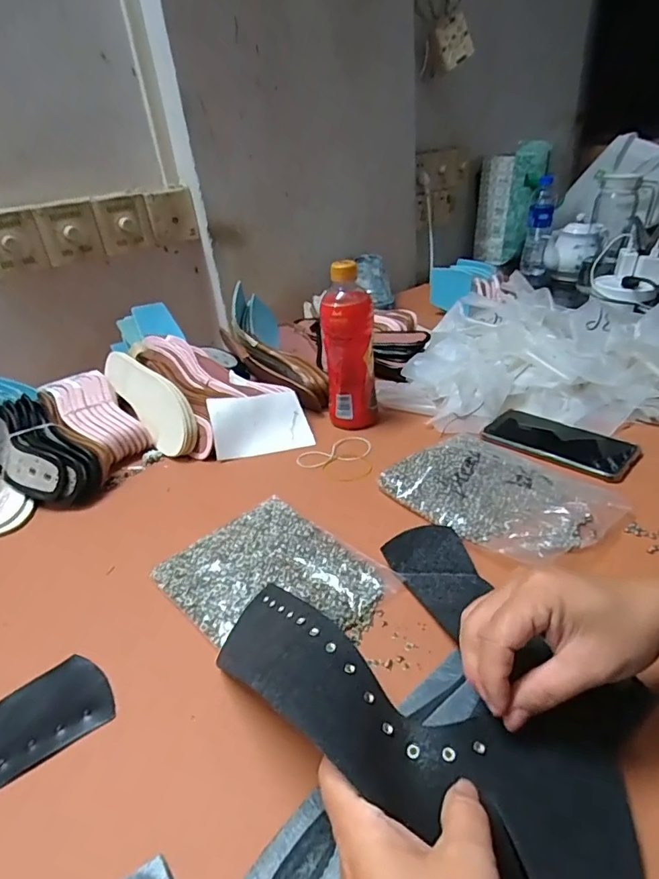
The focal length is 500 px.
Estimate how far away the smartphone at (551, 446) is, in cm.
60.1
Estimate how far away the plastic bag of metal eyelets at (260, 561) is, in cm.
44.4
